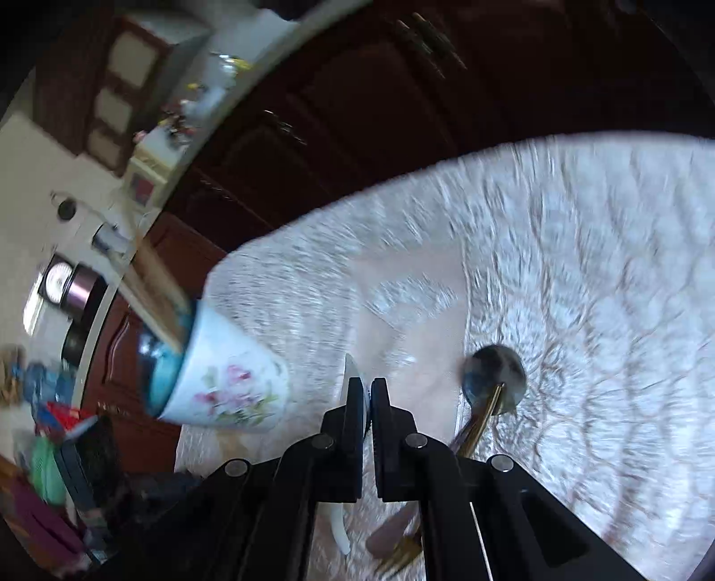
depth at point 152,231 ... 90.3 cm
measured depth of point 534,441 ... 11.8 cm
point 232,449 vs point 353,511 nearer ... point 353,511
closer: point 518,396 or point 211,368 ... point 518,396
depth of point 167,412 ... 16.7 cm
